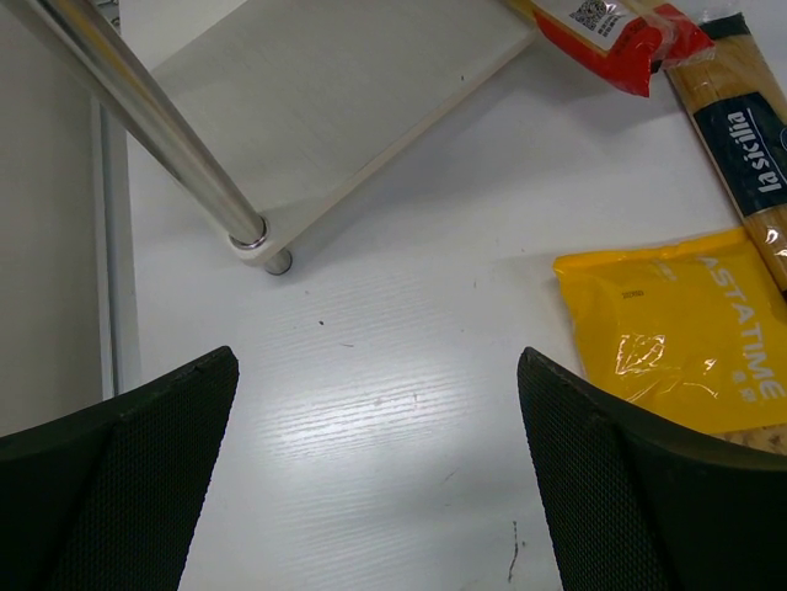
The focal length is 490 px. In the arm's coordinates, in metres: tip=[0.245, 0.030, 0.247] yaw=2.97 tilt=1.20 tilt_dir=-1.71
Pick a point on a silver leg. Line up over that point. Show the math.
Silver leg: pixel (69, 25)
Spot straight below the gripper: (411, 417)
Gap right in the image ≈ -0.107 m
Gap up in the image ≈ 0.114 m
Image right, in the arm's axes = (cos(yaw), sin(yaw)) = (cos(2.97), sin(2.97)) = (-0.985, 0.171)
Image up, in the arm's axes = (-sin(yaw), cos(yaw)) = (-0.171, -0.985)
Move = gap right * image right + gap up * image up = -0.107 * (-0.985, 0.171) + 0.114 * (-0.171, -0.985) = (0.086, -0.131) m
New position = tip + move = (0.245, 0.030) + (0.086, -0.131) = (0.331, -0.101) m
Distance to move = sqrt(0.086^2 + (-0.131)^2) = 0.157 m
Lined up before the move (within 0.02 m)? 0.157 >= 0.02, so no
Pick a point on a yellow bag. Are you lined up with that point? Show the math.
Yellow bag: pixel (681, 323)
Spot straight below the gripper: (411, 417)
Gap right in the image ≈ 0.188 m
Gap up in the image ≈ 0.058 m
Image right, in the arm's axes = (cos(yaw), sin(yaw)) = (cos(2.97), sin(2.97)) = (-0.985, 0.171)
Image up, in the arm's axes = (-sin(yaw), cos(yaw)) = (-0.171, -0.985)
Move = gap right * image right + gap up * image up = 0.188 * (-0.985, 0.171) + 0.058 * (-0.171, -0.985) = (-0.195, -0.025) m
New position = tip + move = (0.245, 0.030) + (-0.195, -0.025) = (0.050, 0.005) m
Distance to move = sqrt((-0.195)^2 + (-0.025)^2) = 0.197 m
Lined up (within 0.02 m)? 0.197 >= 0.02, so no
